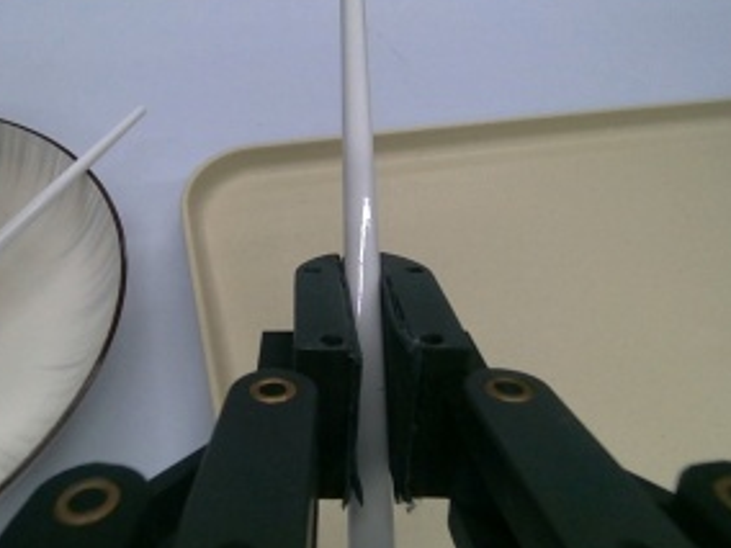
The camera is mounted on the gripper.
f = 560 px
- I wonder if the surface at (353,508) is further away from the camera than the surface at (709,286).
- no
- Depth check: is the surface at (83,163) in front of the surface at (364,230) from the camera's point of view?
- no
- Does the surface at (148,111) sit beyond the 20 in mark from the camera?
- no
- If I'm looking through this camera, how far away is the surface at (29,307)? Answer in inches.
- 7.0 in
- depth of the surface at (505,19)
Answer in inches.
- 14.9 in
